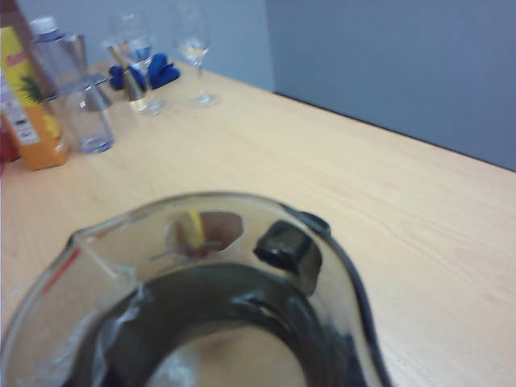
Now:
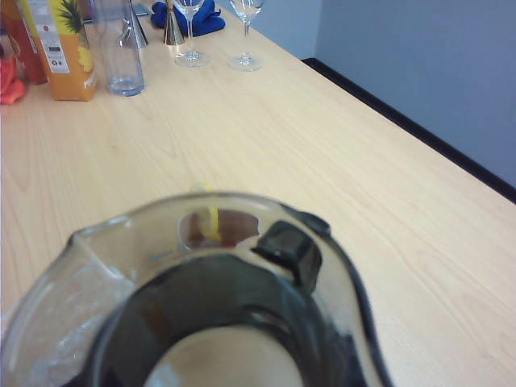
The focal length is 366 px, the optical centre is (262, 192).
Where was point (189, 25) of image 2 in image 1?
[146, 80]
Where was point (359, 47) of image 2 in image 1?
[313, 72]
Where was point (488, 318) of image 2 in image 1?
[483, 265]
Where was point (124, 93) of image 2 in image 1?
[96, 150]
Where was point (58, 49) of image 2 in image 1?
[24, 121]
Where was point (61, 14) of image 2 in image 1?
[21, 88]
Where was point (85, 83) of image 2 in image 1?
[57, 148]
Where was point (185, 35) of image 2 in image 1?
[145, 90]
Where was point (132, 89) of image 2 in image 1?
[103, 145]
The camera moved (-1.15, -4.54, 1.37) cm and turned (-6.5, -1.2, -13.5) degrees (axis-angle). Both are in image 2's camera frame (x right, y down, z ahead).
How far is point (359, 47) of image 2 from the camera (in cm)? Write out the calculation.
Same point in image 1: (313, 72)
Lens distortion: small
With the camera's turn undone = (313, 72) rotated by (6.5, 1.2, 13.5) degrees = (356, 41)
Disparity in y = 41 - 47 = -6 px, too small to triangulate
Depth: about 213.0 cm
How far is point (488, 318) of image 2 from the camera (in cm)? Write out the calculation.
Same point in image 1: (483, 265)
Lens distortion: small
With the camera's turn undone = (483, 265) rotated by (6.5, 1.2, 13.5) degrees = (470, 273)
Disparity in y = 273 - 318 = -45 px
Pixels from centre = 273 - 192 = 81 px
Depth = (focal length * move down - pixels from centre * move ahead) / disparity = (366 * (-4.54) - 81 * 1.37) / (-45) = (-1661.64 - 110.97) / (-45) = -1772.61 / (-45) = 39.4 cm
